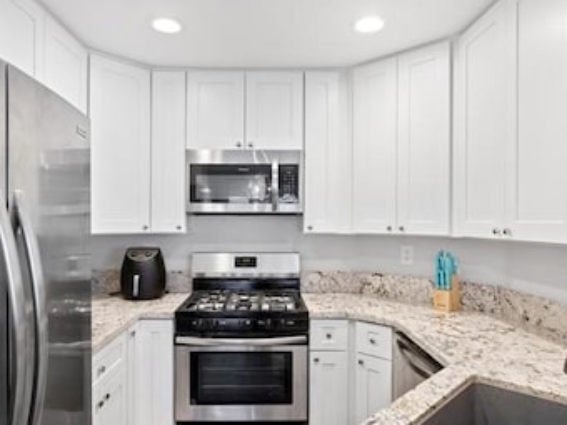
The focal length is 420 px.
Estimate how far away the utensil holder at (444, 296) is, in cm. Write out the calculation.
Edge pixels: (454, 275), (454, 312)
Physical size ≈ 21.2 cm
Apparent size = 312 - 275 = 37 px
Distance = focal length × physical size / apparent size = 420 × 21.2 / 37 = 240.6 cm
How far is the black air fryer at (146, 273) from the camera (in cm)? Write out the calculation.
Edge pixels: (143, 246), (143, 300)
Physical size ≈ 35.0 cm
Apparent size = 300 - 246 = 54 px
Distance = focal length × physical size / apparent size = 420 × 35.0 / 54 = 272.2 cm
